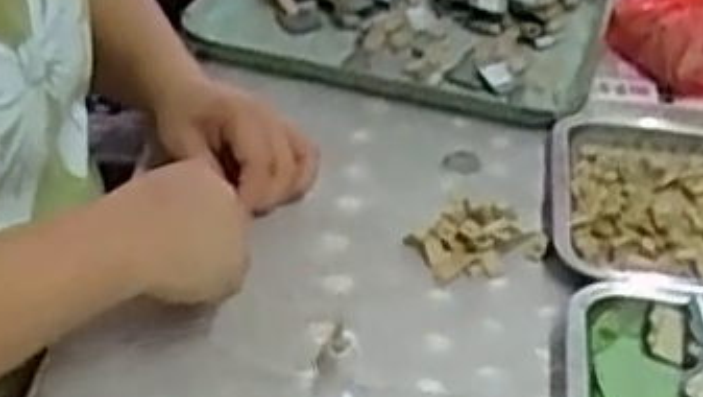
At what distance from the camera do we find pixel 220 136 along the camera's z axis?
0.87m

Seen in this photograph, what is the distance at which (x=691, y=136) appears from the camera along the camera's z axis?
1.00 meters

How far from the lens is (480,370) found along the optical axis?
787 mm

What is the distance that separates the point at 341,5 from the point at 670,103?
0.961 ft

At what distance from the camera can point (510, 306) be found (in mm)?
833

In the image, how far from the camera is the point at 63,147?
892 mm

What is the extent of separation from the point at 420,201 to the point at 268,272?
131 mm

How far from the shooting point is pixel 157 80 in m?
0.96

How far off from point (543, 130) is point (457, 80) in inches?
3.48

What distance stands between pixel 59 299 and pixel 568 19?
0.61 m

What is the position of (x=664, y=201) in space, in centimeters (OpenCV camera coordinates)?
(22.2, 0.2, 91.6)

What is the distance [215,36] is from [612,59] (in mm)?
327

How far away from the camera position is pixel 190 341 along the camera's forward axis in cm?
78.5

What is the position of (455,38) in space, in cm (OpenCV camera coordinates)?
(8.7, -13.3, 109.1)

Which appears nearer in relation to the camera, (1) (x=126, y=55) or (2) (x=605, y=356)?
(2) (x=605, y=356)

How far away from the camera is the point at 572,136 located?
976mm

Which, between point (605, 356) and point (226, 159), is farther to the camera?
point (226, 159)

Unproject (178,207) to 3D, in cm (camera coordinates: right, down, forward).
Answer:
(-9.3, 0.5, 71.1)

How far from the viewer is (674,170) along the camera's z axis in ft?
3.13

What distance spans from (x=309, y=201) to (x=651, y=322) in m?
0.24
